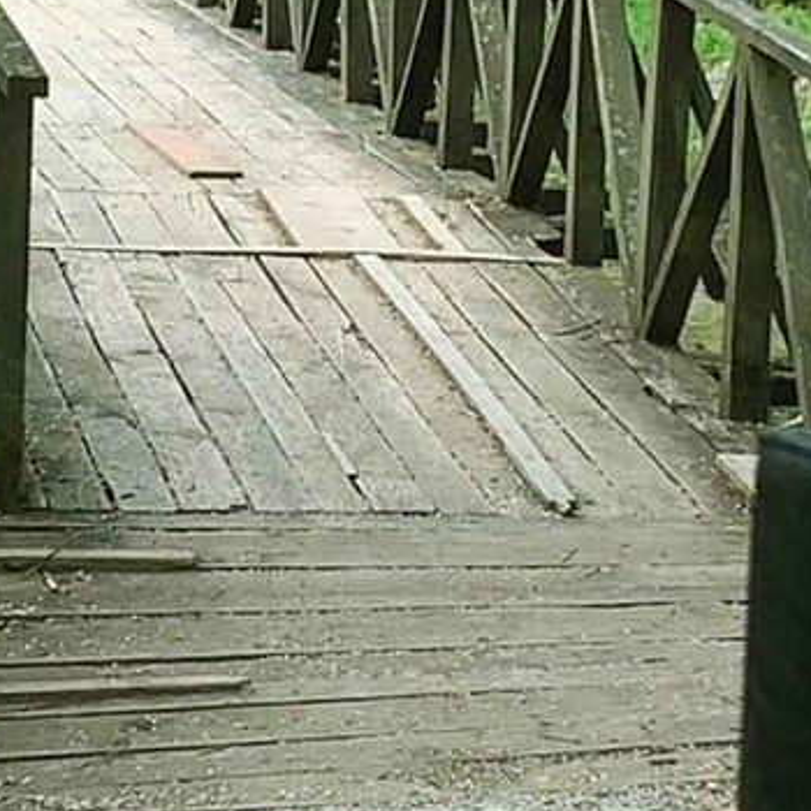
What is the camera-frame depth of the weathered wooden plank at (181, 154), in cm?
998.4
